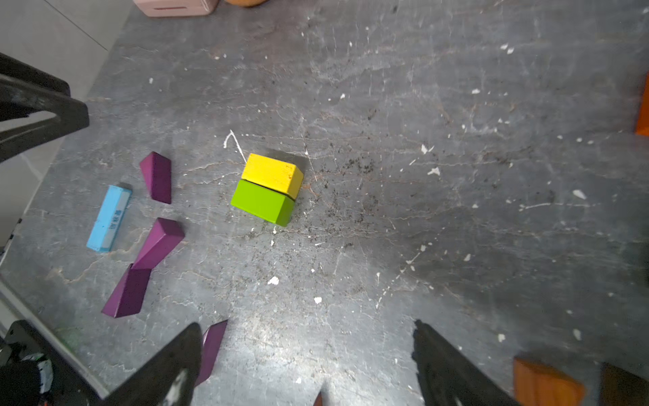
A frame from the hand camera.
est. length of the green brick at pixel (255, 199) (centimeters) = 6
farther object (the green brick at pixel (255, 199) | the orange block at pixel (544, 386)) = green brick
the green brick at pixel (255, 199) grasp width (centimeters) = 3
